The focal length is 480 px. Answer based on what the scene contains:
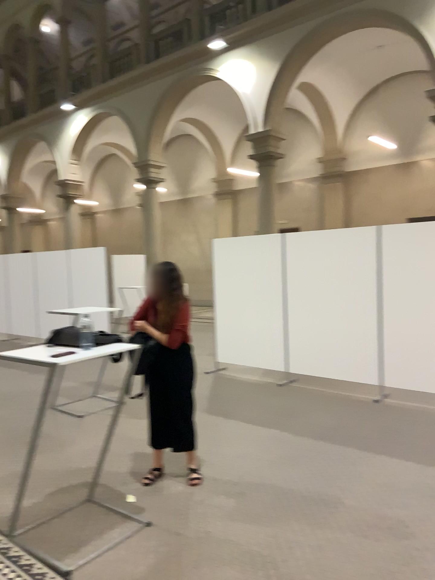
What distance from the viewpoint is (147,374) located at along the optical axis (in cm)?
337

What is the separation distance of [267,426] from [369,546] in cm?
192

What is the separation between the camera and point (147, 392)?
347 centimetres

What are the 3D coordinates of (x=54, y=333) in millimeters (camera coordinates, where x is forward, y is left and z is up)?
(3016, 1011, -308)

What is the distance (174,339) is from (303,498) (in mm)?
1338

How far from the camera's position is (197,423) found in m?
4.62

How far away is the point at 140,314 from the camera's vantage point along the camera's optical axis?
11.5ft

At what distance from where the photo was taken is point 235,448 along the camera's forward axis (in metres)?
4.01

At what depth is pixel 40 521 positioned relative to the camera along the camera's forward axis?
2963 millimetres

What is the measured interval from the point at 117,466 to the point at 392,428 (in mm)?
2442

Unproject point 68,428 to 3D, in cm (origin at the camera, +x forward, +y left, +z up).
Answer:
(459, 141, -137)

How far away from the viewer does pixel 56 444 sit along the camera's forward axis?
165 inches

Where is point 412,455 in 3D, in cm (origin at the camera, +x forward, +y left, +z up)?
(380, -154, -135)

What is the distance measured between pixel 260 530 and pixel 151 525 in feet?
2.12

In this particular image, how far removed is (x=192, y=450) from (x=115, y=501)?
64 cm

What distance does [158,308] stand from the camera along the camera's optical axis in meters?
3.40

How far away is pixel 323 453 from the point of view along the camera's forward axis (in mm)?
3871
